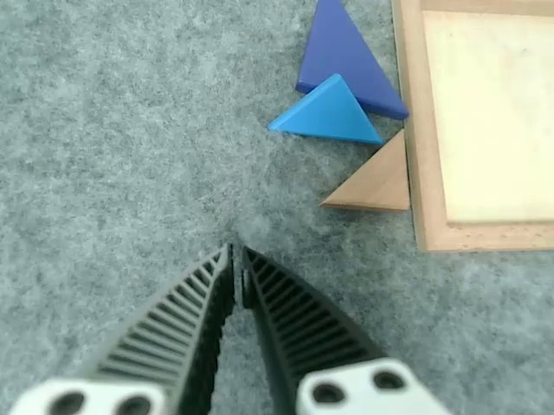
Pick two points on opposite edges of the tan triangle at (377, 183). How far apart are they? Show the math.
True span ≈ 2.4 cm
Endpoints: (361, 166), (402, 210)
Span in pixels = sqrt((402 - 361)^2 + (210 - 166)^2) = 60 px
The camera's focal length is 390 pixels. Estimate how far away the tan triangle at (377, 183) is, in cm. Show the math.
Depth = focal length * true span / span in pixels = 390 * 2.4 / 60 = 15.6 cm
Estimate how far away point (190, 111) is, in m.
0.155
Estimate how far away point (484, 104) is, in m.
0.165
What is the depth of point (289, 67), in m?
0.163
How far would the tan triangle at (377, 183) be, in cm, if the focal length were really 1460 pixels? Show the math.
Depth = focal length * true span / span in pixels = 1460 * 2.4 / 60 = 58.4 cm
